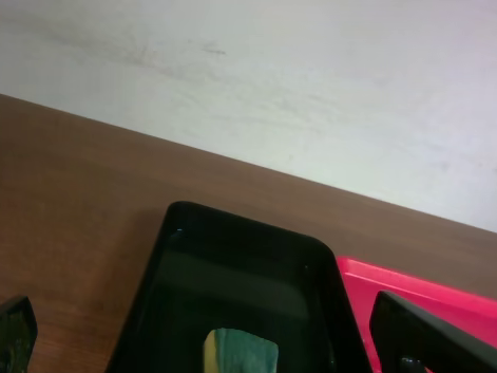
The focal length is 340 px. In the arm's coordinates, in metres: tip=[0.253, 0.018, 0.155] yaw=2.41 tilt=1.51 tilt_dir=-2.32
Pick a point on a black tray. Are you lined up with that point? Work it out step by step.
Black tray: pixel (241, 275)
Where the gripper would land if lowered vertically: below the picture
Error right in the picture ≈ 0.086 m
Error up in the picture ≈ 0.208 m
Picture right, in the arm's axes = (cos(yaw), sin(yaw)) = (cos(2.41), sin(2.41)) = (-0.744, 0.668)
Picture up, in the arm's axes = (-sin(yaw), cos(yaw)) = (-0.668, -0.744)
Move = error right * picture right + error up * picture up = 0.086 * (-0.744, 0.668) + 0.208 * (-0.668, -0.744) = (-0.203, -0.097) m
Target = tip + move = (0.253, 0.018) + (-0.203, -0.097) = (0.050, -0.079) m
Distance to move = sqrt((-0.203)^2 + (-0.097)^2) = 0.225 m
Lined up (within 0.02 m)? 0.225 >= 0.02, so no
